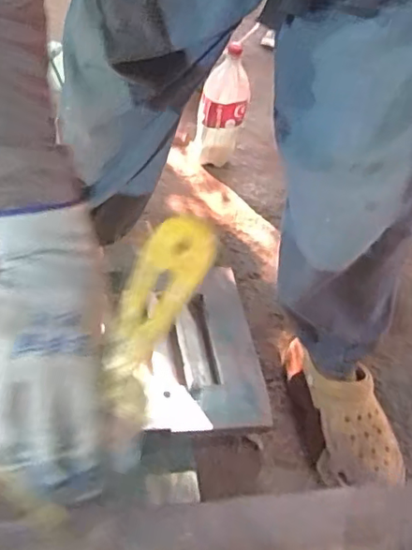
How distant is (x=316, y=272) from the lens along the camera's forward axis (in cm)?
69.8

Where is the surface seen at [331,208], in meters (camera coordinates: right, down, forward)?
(0.129, -0.077, 0.623)

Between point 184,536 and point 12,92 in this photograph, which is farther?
point 184,536

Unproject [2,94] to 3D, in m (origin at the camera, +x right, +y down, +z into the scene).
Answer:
(-0.125, -0.112, 0.313)

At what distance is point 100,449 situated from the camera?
340mm

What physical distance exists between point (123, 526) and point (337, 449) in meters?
0.587

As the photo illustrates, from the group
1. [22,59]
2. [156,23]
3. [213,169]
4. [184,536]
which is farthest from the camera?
[213,169]

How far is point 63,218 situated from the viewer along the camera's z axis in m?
0.345

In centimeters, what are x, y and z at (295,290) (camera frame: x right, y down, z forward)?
(10.8, 1.2, 76.3)

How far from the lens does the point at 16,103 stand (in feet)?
1.036

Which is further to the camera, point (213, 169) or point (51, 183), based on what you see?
point (213, 169)

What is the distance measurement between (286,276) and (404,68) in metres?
0.323

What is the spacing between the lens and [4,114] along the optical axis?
1.031ft

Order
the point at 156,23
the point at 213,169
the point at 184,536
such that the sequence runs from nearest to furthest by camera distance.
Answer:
the point at 184,536, the point at 156,23, the point at 213,169

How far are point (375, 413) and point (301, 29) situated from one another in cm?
57.5

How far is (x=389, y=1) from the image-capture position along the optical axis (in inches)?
18.73

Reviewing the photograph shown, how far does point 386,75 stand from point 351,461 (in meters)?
0.548

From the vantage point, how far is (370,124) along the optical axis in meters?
0.586

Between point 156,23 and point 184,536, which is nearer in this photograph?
point 184,536

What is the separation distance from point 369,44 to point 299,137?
0.450ft

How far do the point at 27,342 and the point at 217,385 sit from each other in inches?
23.20

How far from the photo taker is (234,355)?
0.891 meters

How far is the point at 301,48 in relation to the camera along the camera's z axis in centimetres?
58.3
